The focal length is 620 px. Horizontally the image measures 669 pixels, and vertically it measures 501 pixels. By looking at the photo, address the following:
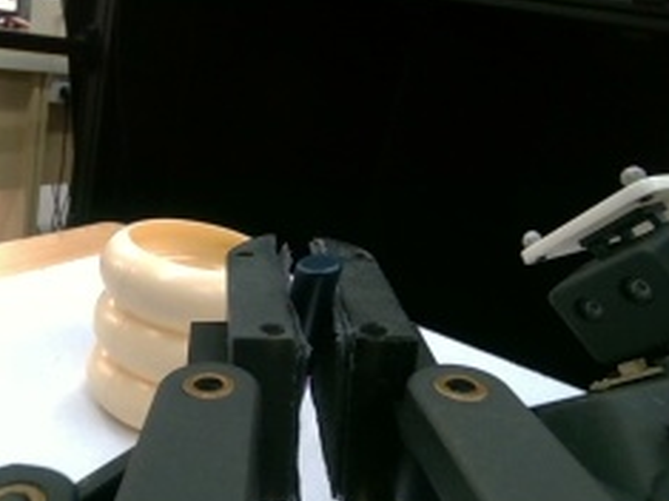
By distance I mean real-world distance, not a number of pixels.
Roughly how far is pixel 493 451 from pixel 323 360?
38mm

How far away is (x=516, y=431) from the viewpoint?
0.230ft

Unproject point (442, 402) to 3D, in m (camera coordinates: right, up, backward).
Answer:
(0.012, -0.018, -0.074)

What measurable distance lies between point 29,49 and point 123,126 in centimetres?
28.9

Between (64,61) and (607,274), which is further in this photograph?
(64,61)

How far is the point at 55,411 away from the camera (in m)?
0.315

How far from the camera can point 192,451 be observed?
0.061 metres

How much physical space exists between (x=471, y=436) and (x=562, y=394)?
1.557 feet

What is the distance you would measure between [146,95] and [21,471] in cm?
144.3

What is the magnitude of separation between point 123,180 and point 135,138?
4.32 inches

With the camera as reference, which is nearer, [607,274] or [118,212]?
[607,274]

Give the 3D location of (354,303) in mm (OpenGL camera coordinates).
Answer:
(3, -8, -93)

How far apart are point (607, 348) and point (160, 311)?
19.2 cm

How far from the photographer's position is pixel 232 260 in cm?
11.4

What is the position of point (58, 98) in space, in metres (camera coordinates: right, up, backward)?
(-0.791, 0.439, -1.694)

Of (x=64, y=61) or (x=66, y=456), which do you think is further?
(x=64, y=61)

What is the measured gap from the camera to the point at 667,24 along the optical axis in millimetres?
972

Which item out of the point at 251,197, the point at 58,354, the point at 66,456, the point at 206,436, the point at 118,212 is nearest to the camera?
the point at 206,436

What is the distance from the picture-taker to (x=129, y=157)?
1.441 metres

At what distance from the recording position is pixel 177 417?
2.63 inches

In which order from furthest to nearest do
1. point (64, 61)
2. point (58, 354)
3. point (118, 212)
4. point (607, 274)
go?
point (64, 61)
point (118, 212)
point (58, 354)
point (607, 274)

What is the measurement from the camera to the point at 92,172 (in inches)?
57.51

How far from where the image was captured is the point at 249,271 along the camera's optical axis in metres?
0.107
